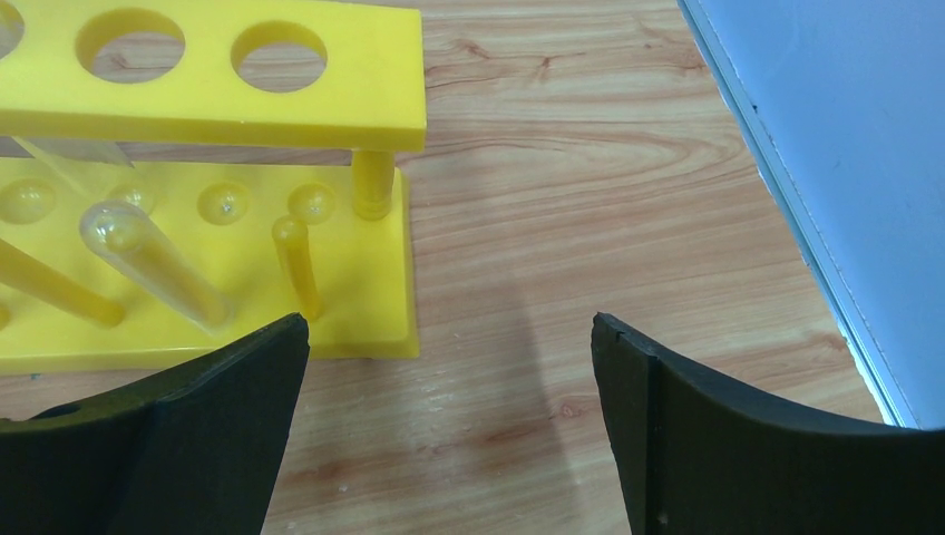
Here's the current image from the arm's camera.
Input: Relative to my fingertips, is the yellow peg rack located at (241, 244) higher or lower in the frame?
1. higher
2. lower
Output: 1. higher
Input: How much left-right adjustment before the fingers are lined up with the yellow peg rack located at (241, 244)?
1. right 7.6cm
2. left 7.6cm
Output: 2. left 7.6cm
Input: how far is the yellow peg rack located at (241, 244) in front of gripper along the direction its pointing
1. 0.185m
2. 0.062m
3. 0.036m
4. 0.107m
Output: 3. 0.036m
